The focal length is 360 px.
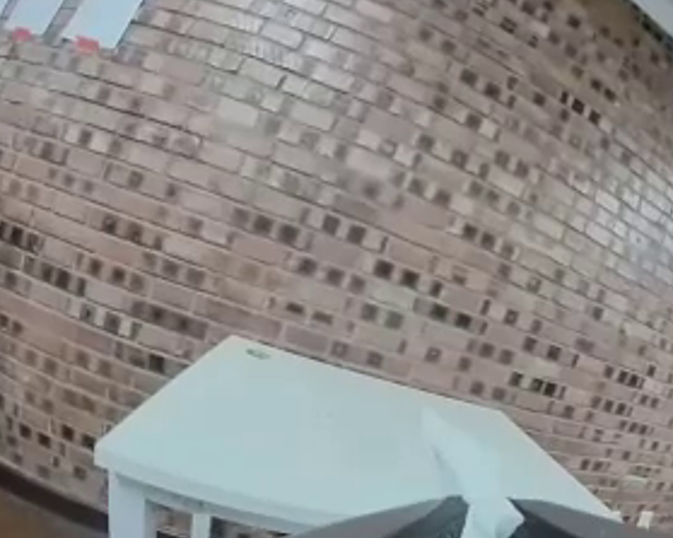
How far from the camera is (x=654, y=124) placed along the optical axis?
956 millimetres

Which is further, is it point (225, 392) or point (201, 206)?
point (201, 206)

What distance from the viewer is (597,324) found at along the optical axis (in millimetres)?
968

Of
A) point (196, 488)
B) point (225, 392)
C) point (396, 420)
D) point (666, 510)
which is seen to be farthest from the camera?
point (666, 510)

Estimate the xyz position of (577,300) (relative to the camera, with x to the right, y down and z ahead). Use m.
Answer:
(0.748, 0.085, 0.968)

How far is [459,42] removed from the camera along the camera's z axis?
3.178ft

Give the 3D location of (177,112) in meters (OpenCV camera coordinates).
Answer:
(-0.434, -0.409, 0.981)

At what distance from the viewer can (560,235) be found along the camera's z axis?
3.176 feet

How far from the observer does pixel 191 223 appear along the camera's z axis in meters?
0.983

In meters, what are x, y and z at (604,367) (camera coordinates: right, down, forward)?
(0.889, 0.330, 0.968)

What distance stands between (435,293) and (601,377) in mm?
687

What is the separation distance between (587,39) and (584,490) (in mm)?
1393

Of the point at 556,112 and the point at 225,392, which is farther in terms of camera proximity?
the point at 556,112

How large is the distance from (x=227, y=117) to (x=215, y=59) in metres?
0.175

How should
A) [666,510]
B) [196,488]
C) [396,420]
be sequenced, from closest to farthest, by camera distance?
[196,488] < [396,420] < [666,510]

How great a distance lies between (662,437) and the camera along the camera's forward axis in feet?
3.161

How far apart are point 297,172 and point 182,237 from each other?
1.105 ft

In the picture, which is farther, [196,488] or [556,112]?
[556,112]

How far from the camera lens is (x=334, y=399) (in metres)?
0.741

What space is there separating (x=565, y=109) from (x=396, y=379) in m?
0.995

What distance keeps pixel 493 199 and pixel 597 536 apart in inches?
40.52

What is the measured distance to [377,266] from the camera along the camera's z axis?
97.7 centimetres

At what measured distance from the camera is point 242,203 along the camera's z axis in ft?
3.216
